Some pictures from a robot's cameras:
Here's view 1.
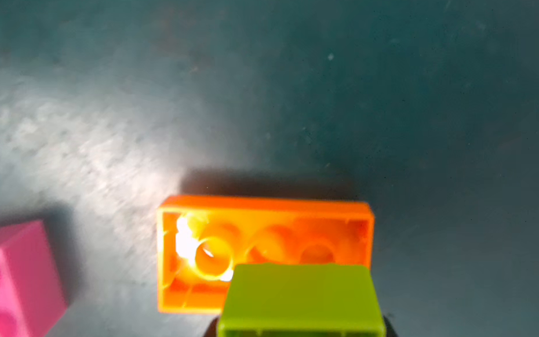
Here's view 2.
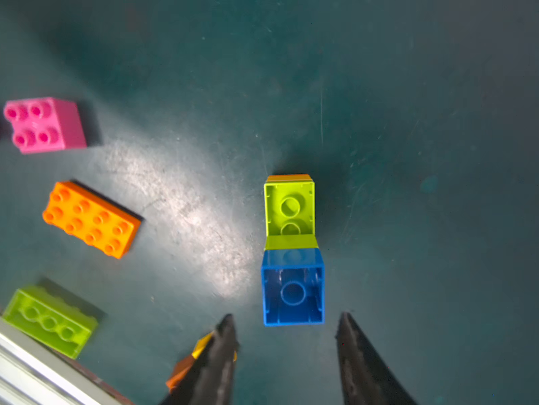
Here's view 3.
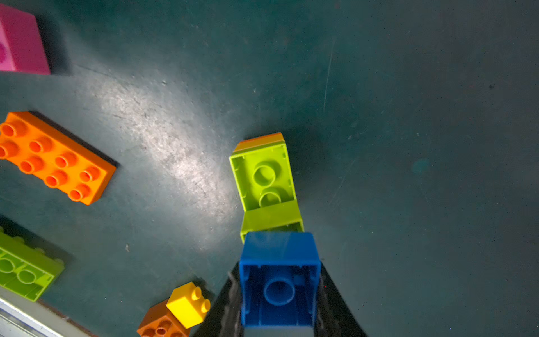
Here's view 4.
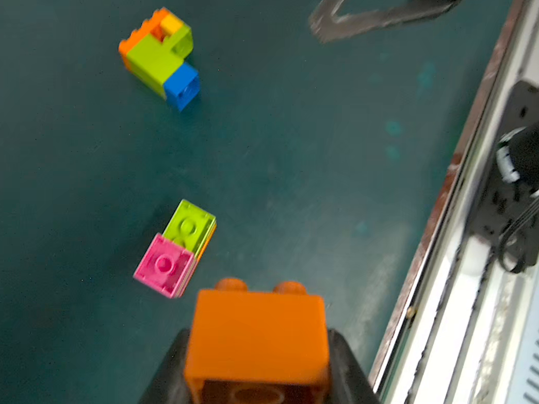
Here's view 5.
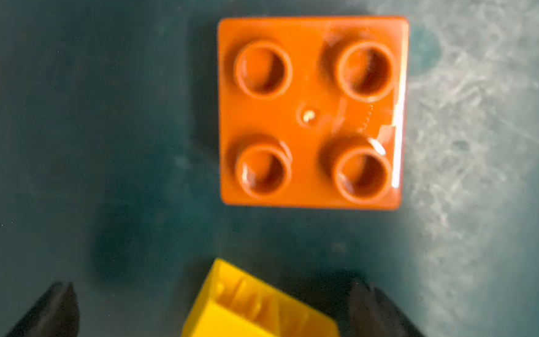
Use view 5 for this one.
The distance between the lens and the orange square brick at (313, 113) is seven centimetres.
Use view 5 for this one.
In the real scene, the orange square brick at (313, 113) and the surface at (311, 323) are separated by four centimetres, point to point.
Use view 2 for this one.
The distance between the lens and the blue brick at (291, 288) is thirteen centimetres.
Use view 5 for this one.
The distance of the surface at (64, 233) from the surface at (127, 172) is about two centimetres.
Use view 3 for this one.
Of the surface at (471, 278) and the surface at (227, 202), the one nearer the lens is the surface at (227, 202).
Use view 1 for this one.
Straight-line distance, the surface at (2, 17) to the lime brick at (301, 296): twelve centimetres.
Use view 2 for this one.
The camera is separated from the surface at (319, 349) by twenty-two centimetres.
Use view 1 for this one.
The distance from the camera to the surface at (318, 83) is twelve centimetres.
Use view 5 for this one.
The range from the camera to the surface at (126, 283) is ten centimetres.
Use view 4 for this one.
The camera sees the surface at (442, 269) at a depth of thirty-four centimetres.
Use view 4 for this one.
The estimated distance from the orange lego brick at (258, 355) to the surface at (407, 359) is twenty-eight centimetres.
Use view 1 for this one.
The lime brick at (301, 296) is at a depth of eight centimetres.
